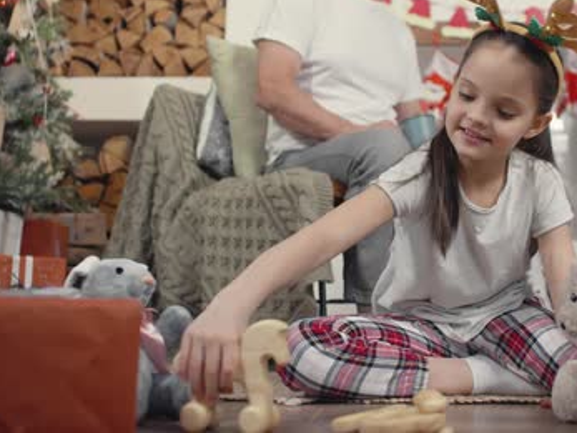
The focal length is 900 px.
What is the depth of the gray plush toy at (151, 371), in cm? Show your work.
Edge pixels: (87, 256), (177, 415)
Real size ≈ 22.1 cm
Apparent size = √((177 - 87)² + (415 - 256)²) = 183 px
Depth = focal length × real size / apparent size = 900 × 22.1 / 183 = 108.7 cm
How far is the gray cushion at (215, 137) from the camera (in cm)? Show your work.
Edge pixels: (211, 85), (218, 179)
Real size ≈ 23.0 cm
Apparent size = √((218 - 211)² + (179 - 85)²) = 94 px
Depth = focal length × real size / apparent size = 900 × 23.0 / 94 = 220.2 cm
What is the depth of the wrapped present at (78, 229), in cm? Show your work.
Edge pixels: (31, 216), (106, 217)
Real size ≈ 23.6 cm
Apparent size = √((106 - 31)² + (217 - 216)²) = 75 px
Depth = focal length × real size / apparent size = 900 × 23.6 / 75 = 283.2 cm
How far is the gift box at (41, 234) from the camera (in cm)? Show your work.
Edge pixels: (21, 237), (69, 237)
Real size ≈ 12.8 cm
Apparent size = 69 - 21 = 48 px
Depth = focal length × real size / apparent size = 900 × 12.8 / 48 = 240.0 cm
